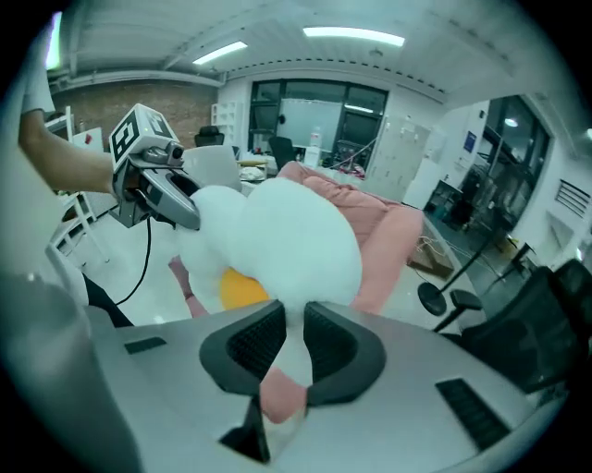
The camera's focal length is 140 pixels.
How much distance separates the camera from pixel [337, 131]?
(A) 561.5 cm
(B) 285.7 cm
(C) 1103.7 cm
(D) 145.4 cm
B
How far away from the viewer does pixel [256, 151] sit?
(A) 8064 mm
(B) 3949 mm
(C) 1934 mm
B
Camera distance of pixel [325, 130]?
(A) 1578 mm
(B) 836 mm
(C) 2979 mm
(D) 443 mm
C
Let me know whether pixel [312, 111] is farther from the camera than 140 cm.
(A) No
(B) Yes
B
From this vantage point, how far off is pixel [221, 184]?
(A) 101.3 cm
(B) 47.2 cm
A
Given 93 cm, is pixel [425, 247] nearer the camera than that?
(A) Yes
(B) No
B
